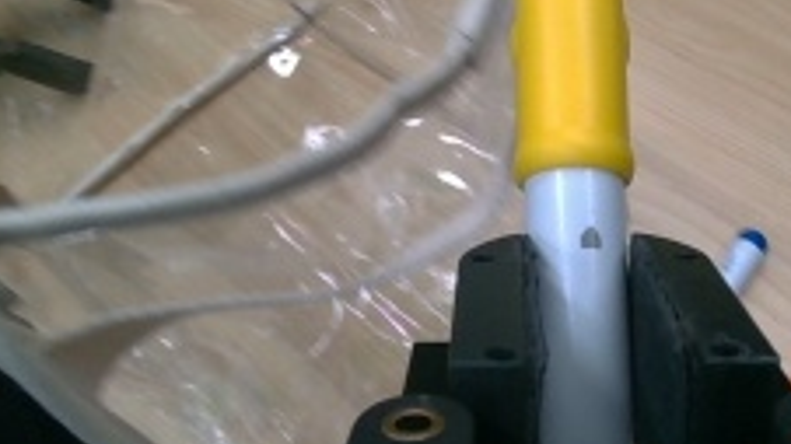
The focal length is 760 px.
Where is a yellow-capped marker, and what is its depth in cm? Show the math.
Position in the image: (575, 36)
Edges: (512, 39), (627, 35)
Apparent size = √((627 − 512)² + (39 − 35)²) = 115 px
Physical size ≈ 1.9 cm
Distance = focal length × physical size ÷ apparent size = 760 × 1.9 ÷ 115 = 12.6 cm
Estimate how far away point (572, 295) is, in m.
0.102
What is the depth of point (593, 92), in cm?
11.4
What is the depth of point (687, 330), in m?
0.080
